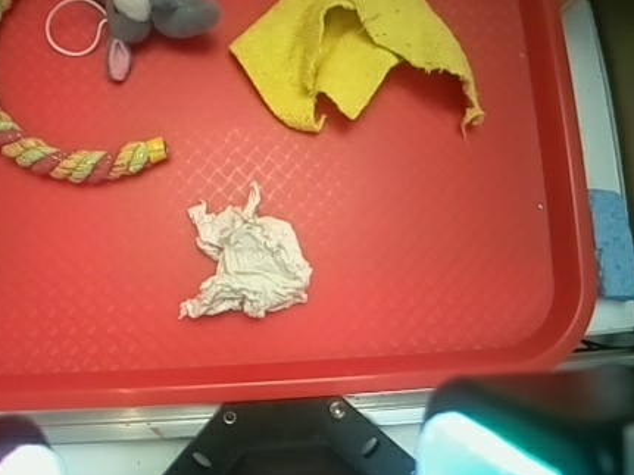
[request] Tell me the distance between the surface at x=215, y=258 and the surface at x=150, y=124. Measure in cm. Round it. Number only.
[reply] 9
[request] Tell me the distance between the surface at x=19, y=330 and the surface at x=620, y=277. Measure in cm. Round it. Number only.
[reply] 36
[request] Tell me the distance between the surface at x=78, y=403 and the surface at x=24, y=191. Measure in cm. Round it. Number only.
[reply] 13
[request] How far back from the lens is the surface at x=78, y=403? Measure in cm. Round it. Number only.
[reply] 24
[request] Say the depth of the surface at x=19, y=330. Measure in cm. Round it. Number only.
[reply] 25
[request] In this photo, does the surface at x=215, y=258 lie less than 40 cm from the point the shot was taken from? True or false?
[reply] true
